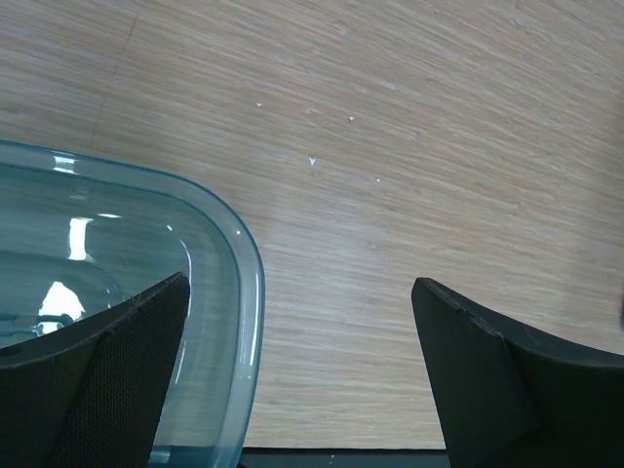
(1) Depth of the spot at (45, 177) from the viewer in cm? Leave out the unit.
Solution: 26.9
(2) Depth of the spot at (181, 191) from the viewer in cm? Leave out the unit.
Solution: 23.6
(3) Depth of the spot at (276, 400) from the viewer in cm? Leave out the unit.
Solution: 35.1
